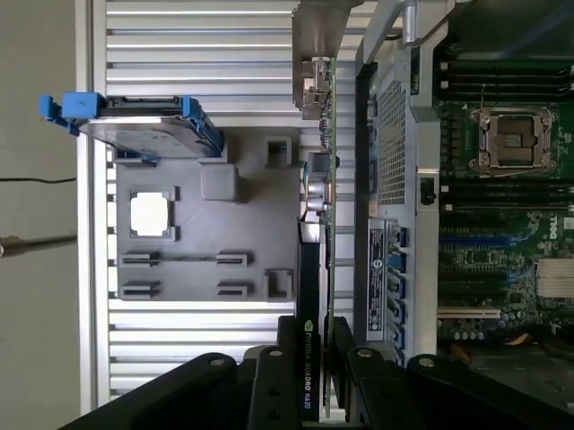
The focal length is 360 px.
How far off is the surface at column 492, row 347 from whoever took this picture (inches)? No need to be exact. Depth: 15 inches.
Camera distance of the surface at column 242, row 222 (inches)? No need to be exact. Maybe 17 inches.
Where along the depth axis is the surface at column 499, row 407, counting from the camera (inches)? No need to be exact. 3 inches.
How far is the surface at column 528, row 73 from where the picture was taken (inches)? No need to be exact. The camera is 16 inches from the surface at column 528, row 73.
